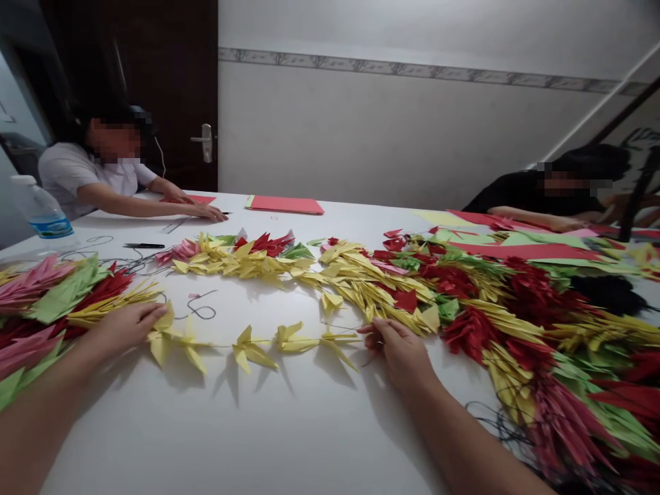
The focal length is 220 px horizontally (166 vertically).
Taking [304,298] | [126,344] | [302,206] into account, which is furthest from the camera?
[302,206]

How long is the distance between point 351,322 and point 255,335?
174 millimetres

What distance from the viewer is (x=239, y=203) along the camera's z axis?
2.991ft

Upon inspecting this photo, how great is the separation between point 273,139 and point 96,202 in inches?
69.32

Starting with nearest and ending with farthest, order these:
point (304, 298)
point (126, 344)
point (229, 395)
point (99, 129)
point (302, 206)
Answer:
point (126, 344) → point (229, 395) → point (304, 298) → point (99, 129) → point (302, 206)

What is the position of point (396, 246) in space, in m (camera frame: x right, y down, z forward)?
(0.185, -0.006, 0.775)

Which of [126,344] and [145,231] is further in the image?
[145,231]

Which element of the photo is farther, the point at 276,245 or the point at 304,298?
the point at 276,245

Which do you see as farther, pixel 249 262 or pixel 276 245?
pixel 276 245

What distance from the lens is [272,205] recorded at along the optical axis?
0.96 metres

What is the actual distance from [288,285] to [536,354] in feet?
1.24

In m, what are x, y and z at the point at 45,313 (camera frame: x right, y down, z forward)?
(-0.395, 0.128, 0.194)

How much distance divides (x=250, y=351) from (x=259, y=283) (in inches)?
7.22

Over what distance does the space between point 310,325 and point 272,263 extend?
0.17m

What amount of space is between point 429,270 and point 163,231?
2.386ft

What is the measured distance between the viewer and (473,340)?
436 mm

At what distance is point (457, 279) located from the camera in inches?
22.92

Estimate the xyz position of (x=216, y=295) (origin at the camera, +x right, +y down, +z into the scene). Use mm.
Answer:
(-216, 125, 378)

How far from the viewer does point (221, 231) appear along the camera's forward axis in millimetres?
640

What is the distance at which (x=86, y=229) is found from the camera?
465 mm

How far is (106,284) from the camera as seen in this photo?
0.28m

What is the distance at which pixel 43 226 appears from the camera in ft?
0.96

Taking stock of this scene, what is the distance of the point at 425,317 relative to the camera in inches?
17.99
